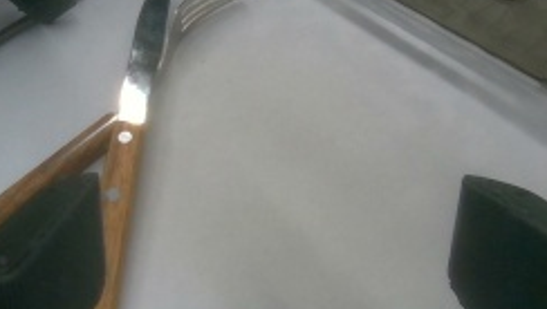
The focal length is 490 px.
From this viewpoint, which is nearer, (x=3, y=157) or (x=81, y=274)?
(x=81, y=274)

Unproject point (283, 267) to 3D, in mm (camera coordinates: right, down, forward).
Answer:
(3, 42, 182)

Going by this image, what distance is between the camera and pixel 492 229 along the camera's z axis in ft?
0.29

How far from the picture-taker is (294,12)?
10.40 inches

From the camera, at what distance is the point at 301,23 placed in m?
0.26

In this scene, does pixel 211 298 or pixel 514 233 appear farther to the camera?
pixel 211 298

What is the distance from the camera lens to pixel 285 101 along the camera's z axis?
8.99 inches

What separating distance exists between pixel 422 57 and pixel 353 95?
4.0cm

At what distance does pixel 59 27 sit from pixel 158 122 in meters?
0.10

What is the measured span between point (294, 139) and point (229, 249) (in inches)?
2.28

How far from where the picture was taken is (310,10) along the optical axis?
264 millimetres

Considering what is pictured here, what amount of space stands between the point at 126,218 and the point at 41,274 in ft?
0.39

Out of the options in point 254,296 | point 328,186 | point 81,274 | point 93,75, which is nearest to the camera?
point 81,274

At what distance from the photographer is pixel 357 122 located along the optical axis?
0.718 feet

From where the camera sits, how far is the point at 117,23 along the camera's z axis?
27.0cm

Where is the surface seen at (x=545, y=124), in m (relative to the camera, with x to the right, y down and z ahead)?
(0.112, -0.012, 0.211)

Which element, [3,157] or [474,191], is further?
[3,157]

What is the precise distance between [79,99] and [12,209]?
0.232 feet

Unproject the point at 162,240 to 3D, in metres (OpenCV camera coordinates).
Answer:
(-0.045, 0.035, 0.191)

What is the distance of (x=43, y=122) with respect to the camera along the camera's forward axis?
0.23 metres

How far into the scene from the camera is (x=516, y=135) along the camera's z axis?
0.687 ft

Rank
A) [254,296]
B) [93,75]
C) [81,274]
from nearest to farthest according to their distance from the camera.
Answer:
[81,274], [254,296], [93,75]

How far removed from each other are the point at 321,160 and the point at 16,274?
15.8cm
